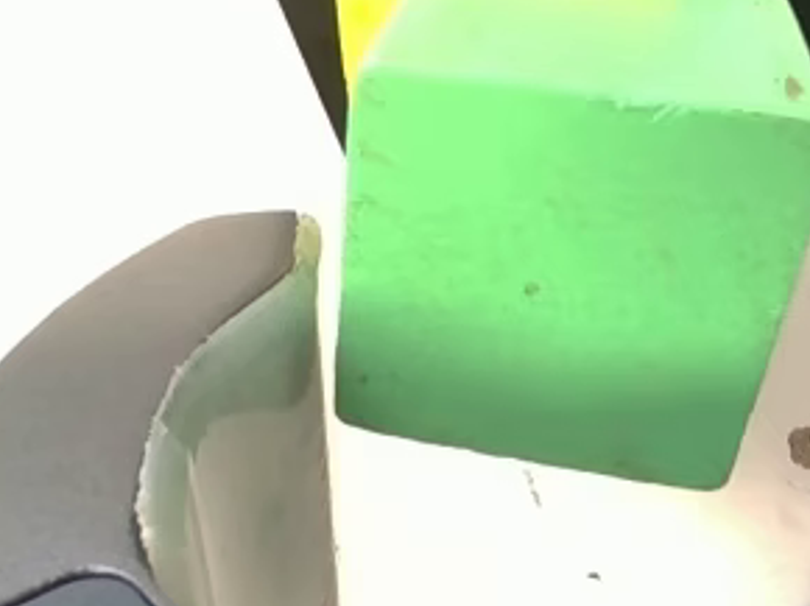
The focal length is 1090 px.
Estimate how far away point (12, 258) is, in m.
0.268
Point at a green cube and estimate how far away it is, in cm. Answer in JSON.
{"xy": [587, 149], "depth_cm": 8.9}
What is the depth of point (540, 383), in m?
0.100
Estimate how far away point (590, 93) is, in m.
0.088
